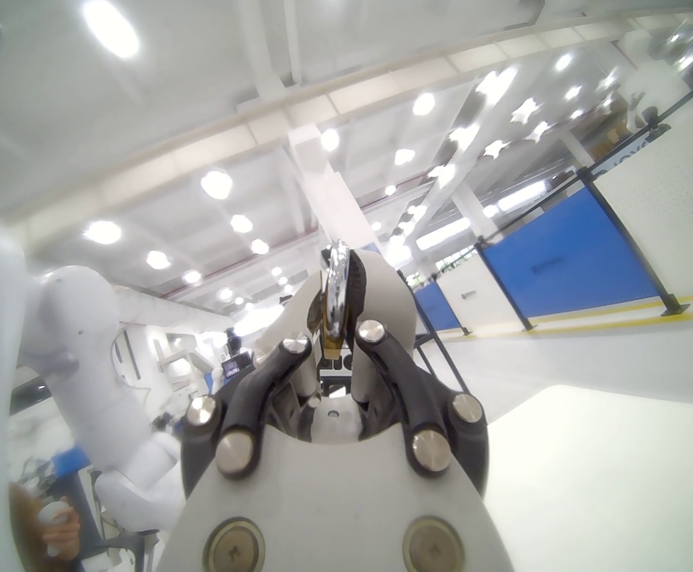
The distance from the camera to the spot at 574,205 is 76.0 in.
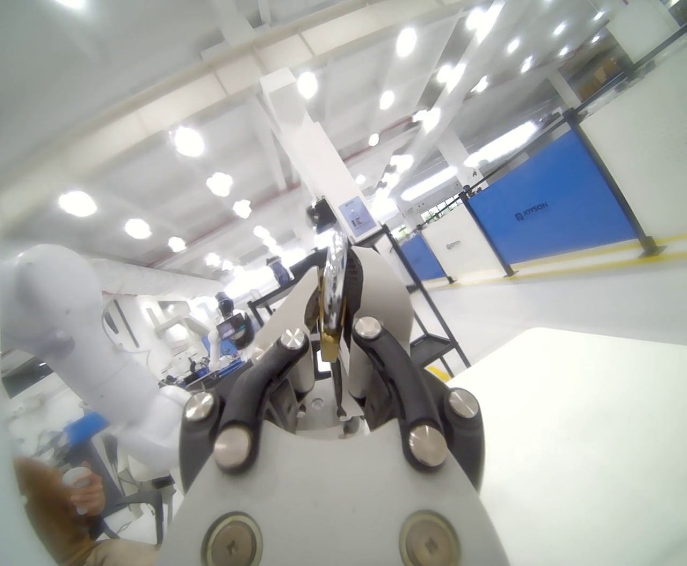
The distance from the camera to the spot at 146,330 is 203.9 in.
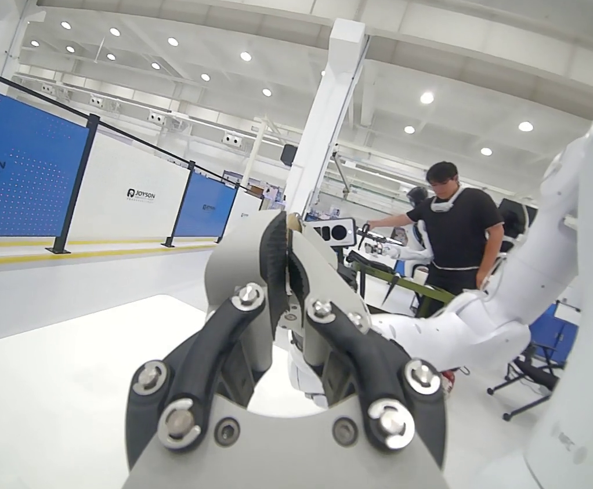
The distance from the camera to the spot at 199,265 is 128.3 in.
